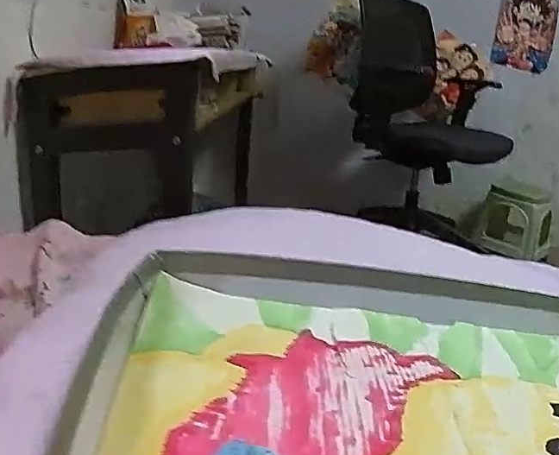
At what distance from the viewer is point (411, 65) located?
1816 mm

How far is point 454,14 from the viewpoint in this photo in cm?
197.0

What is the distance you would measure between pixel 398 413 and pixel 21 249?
64.4 centimetres

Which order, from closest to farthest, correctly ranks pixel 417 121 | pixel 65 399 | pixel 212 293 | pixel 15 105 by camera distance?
pixel 65 399 → pixel 212 293 → pixel 15 105 → pixel 417 121

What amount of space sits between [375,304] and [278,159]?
1.859m

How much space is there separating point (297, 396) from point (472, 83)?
1978mm

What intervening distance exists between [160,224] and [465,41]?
179.9 centimetres

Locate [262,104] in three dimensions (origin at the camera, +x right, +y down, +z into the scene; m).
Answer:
(-0.086, -0.501, 2.128)

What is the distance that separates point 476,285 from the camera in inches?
14.33

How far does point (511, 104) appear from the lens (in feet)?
6.733

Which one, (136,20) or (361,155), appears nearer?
(136,20)

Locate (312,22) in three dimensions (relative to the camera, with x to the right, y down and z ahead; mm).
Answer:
(84, -824, 2019)

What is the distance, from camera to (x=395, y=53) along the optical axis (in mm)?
1767

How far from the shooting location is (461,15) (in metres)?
1.966

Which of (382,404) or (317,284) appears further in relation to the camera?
(317,284)

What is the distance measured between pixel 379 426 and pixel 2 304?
1.866ft

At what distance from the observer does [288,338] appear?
325 millimetres

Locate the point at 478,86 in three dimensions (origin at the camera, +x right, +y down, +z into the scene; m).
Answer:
(0.741, -0.590, 1.971)

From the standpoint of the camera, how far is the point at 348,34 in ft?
6.647

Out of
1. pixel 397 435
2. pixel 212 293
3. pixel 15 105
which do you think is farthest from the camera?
pixel 15 105

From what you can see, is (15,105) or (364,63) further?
(364,63)

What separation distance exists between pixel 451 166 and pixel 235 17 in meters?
1.055

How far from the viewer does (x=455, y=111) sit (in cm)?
199.5
